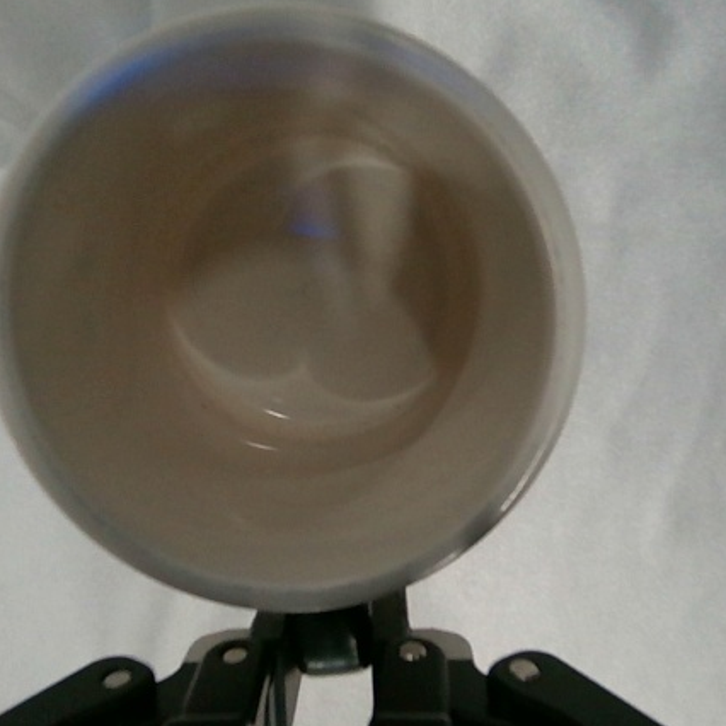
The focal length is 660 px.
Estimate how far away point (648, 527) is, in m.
0.27
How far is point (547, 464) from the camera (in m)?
0.26
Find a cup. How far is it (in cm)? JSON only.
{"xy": [282, 307], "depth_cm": 18.5}
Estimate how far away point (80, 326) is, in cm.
12.9
